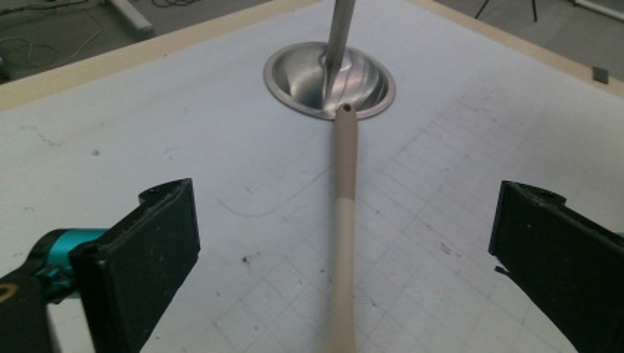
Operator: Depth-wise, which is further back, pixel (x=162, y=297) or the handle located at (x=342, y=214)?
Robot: Looks like the handle located at (x=342, y=214).
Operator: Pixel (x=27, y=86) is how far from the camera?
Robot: Somewhere near 29.9 cm.
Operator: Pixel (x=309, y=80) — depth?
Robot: It's 34.5 cm away.
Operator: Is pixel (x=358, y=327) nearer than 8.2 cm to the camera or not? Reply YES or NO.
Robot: NO
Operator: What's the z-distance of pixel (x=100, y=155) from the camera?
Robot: 25.6 cm from the camera.
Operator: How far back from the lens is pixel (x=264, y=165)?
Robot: I'd say 26.9 cm.
